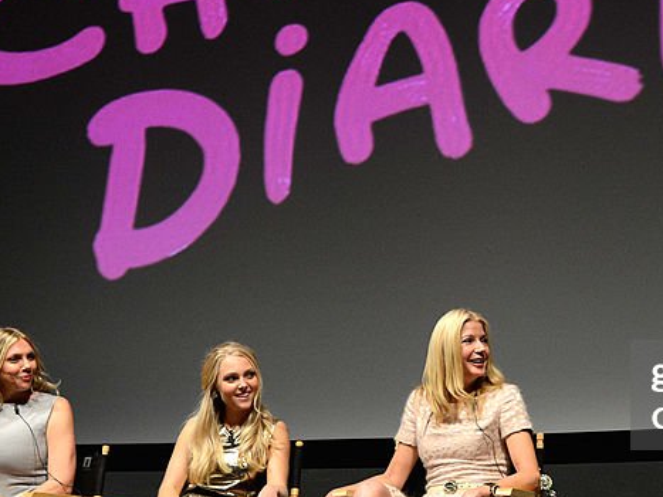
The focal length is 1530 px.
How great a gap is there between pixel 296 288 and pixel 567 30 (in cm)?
121

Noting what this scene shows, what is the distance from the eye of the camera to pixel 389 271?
15.9 feet

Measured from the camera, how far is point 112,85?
552cm

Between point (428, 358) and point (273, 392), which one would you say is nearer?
point (428, 358)

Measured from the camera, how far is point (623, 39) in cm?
455

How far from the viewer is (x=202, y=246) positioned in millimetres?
5201

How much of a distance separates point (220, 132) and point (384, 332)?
0.96 m

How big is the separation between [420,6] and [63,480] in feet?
6.08

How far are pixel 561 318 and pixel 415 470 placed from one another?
692 millimetres

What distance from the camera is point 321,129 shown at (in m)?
5.07

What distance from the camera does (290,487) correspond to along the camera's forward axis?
4.33m

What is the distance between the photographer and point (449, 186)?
15.7 ft

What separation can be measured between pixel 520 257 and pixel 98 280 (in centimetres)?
157

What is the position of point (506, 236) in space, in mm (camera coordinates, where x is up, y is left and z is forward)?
(37, -535, 4661)

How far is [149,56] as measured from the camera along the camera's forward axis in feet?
17.9

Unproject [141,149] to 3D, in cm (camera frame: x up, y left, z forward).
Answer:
(34, 66, 540)

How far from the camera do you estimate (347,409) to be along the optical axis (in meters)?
4.81

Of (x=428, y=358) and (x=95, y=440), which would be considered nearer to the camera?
(x=428, y=358)

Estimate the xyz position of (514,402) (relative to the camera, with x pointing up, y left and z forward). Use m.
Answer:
(-0.41, -0.48, 4.00)

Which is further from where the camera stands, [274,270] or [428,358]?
[274,270]

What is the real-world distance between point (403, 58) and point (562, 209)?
785 mm
